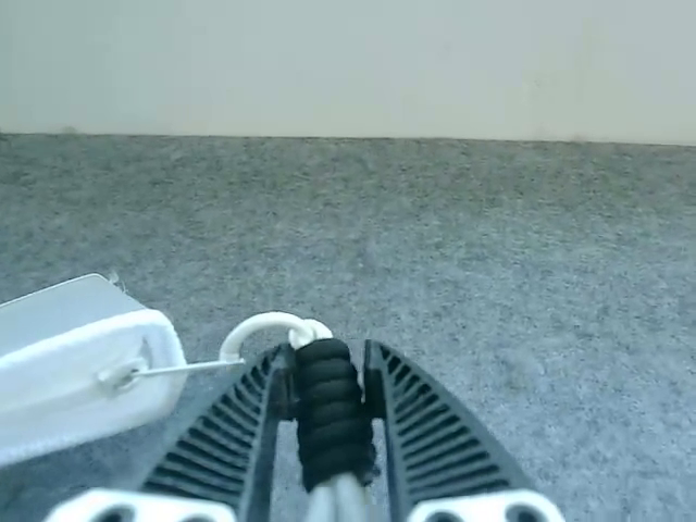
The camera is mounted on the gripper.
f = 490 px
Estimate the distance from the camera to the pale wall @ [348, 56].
43.5 centimetres
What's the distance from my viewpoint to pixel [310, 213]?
37.5 centimetres
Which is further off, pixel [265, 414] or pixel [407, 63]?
pixel [407, 63]
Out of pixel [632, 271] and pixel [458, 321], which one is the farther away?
pixel [632, 271]
